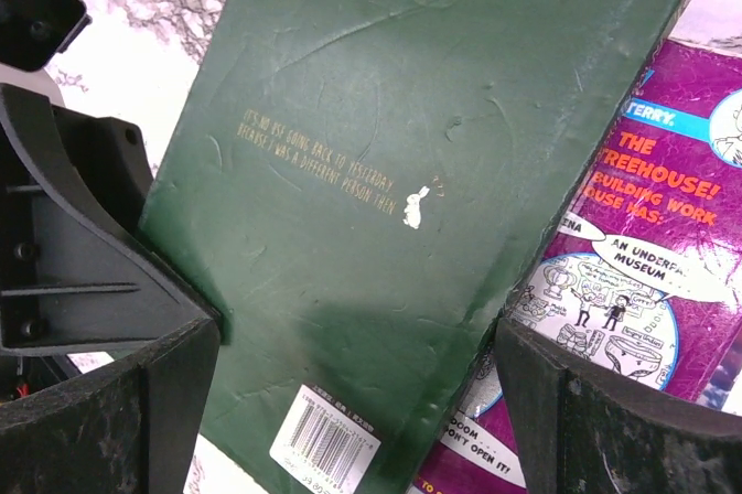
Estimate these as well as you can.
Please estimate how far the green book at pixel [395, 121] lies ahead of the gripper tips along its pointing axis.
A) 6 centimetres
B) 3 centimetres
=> A)
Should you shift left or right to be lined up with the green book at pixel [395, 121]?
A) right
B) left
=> A)
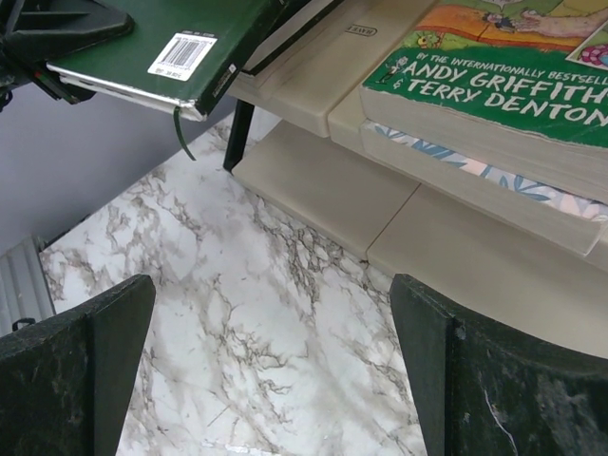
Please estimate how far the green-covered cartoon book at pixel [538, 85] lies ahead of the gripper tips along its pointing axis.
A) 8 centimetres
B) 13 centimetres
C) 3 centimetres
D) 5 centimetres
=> A)
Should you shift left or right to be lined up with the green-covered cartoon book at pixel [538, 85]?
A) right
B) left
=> A)
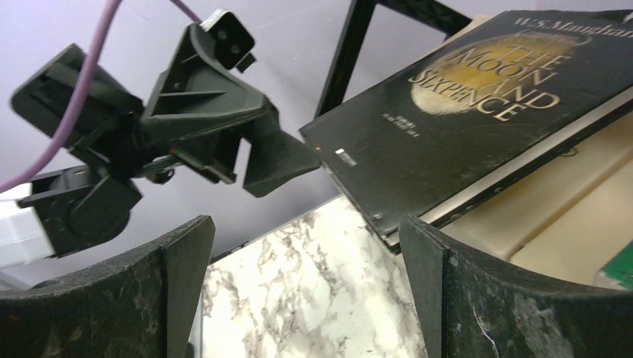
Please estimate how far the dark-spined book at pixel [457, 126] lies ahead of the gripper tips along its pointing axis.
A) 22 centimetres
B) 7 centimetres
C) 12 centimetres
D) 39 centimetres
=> B)
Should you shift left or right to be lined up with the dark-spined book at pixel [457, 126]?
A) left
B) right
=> B)
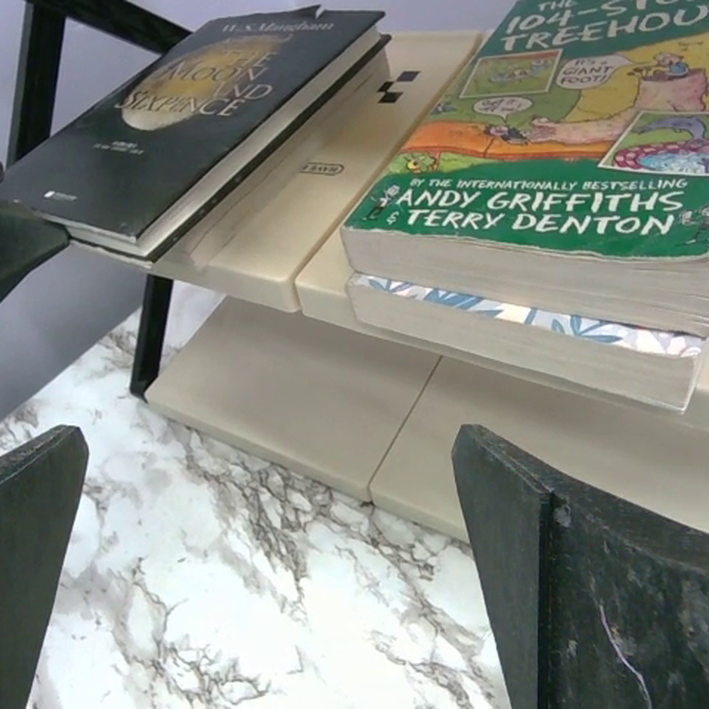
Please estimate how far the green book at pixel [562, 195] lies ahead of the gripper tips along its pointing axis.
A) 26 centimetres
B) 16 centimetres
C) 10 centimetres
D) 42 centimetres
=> C)
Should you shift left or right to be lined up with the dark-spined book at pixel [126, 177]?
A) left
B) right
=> A)
